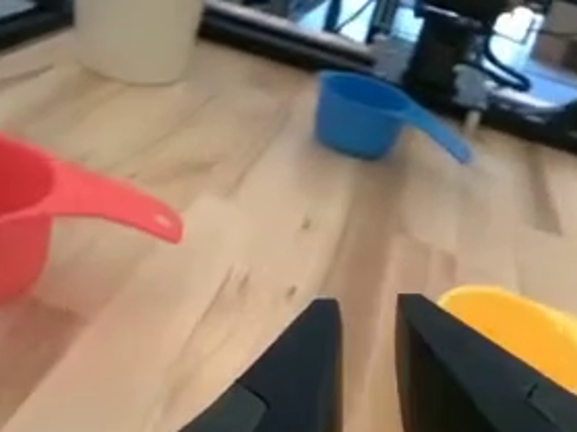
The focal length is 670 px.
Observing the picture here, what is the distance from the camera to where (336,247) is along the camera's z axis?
1.443 feet

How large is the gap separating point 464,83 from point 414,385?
0.675m

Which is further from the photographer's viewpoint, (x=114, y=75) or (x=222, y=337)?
(x=114, y=75)

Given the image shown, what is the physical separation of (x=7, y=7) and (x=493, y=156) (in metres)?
0.502

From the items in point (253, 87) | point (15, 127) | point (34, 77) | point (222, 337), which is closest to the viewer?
point (222, 337)

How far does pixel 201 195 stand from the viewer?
45.3 centimetres

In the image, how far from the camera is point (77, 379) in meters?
0.293

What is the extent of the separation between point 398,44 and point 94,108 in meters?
0.401

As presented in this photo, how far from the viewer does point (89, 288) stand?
346mm

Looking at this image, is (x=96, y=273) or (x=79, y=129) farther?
(x=79, y=129)

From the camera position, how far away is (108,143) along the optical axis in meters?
0.485

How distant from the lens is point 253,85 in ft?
2.175

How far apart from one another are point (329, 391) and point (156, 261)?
0.315 meters

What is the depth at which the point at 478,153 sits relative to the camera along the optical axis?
65.5cm

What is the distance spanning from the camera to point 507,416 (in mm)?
66

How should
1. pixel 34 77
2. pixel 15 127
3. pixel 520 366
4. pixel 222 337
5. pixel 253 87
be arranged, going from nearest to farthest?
pixel 520 366
pixel 222 337
pixel 15 127
pixel 34 77
pixel 253 87

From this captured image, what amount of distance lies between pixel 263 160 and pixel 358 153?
0.091 m

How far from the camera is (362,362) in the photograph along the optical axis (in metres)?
0.349

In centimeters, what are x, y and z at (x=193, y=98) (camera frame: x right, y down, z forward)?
(-8.5, -10.6, 60.0)

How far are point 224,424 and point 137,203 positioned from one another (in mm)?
278

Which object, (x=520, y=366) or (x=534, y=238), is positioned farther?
(x=534, y=238)

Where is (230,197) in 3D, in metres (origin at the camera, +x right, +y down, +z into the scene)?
(-0.039, -0.013, 0.460)

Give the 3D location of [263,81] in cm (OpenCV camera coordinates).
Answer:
(-2.5, -13.8, 68.4)
